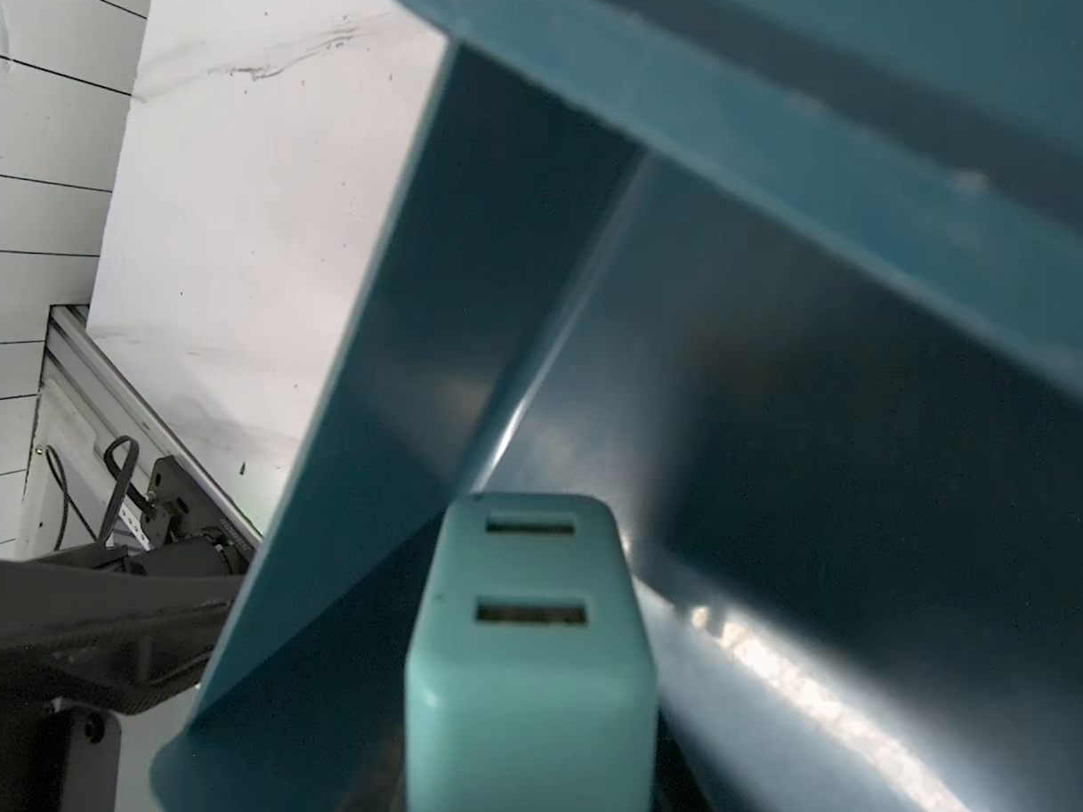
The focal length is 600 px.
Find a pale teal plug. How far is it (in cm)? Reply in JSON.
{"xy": [527, 659], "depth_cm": 6.5}
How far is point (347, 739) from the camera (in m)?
0.120
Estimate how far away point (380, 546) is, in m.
0.135
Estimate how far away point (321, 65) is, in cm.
37.3
